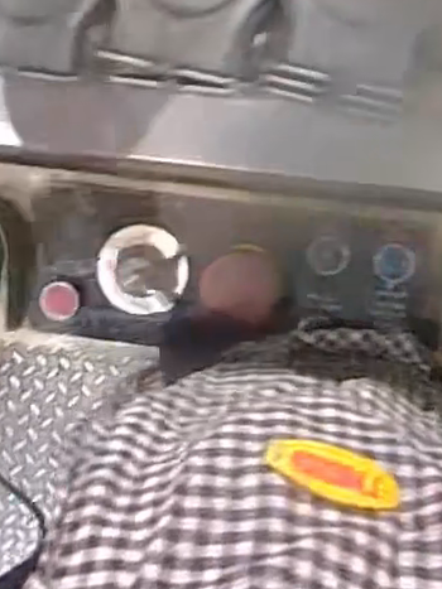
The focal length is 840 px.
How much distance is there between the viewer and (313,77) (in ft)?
1.721

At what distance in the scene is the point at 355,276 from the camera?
2.077 ft

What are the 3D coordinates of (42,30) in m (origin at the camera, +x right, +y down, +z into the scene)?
(-0.123, -0.183, 0.572)

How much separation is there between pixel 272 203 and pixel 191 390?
282mm

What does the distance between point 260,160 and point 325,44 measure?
0.120 meters

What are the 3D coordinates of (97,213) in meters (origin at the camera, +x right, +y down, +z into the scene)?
(-0.099, -0.066, 0.676)

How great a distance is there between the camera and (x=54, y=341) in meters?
0.689

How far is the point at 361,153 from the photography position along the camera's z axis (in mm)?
614

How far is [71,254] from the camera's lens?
2.244 feet

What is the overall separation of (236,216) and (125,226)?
0.315ft

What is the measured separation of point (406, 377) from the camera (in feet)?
1.696

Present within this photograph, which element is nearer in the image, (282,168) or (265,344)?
(265,344)

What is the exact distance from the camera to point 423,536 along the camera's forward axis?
28.3 cm

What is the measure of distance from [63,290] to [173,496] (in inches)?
16.11

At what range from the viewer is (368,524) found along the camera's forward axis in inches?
11.01

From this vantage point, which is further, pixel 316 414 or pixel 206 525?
pixel 316 414

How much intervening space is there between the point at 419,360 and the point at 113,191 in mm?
283

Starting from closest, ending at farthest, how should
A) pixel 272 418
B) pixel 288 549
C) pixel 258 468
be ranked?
pixel 288 549 < pixel 258 468 < pixel 272 418

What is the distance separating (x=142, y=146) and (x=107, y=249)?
96 mm

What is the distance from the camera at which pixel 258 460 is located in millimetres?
296

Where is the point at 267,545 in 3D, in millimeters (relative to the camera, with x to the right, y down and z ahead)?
(14, 76, 265)

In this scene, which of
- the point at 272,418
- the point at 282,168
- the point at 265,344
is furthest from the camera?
the point at 282,168

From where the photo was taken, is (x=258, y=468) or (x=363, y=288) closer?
(x=258, y=468)
